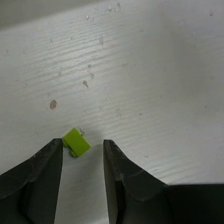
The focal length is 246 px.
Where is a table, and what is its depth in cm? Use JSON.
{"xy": [176, 58], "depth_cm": 16.9}
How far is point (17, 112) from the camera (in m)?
0.151
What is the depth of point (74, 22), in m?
0.158
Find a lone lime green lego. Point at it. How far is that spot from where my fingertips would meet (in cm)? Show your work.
Where the fingertips would meet: pixel (86, 144), depth ~ 14.9 cm
Lone lime green lego: pixel (76, 141), depth ~ 14.9 cm
Ahead = object depth - fingertip depth = 14.9 - 14.9 = 0.0 cm
Right of the fingertips ~ -0.6 cm
Down from the fingertips ~ -0.2 cm
Total distance = sqrt(ahead**2 + right**2 + down**2) = sqrt(0.0**2 + (-0.6)**2 + (-0.2)**2) = 0.6 cm
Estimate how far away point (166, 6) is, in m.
0.169
